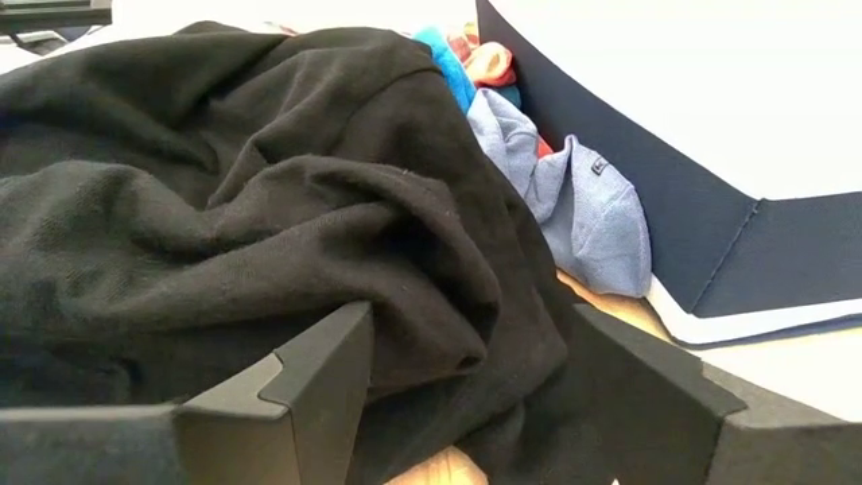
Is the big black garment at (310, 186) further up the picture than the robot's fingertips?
yes
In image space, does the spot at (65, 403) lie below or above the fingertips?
below
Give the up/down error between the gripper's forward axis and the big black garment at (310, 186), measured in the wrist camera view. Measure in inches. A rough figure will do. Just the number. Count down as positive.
-1
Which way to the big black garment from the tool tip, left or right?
left
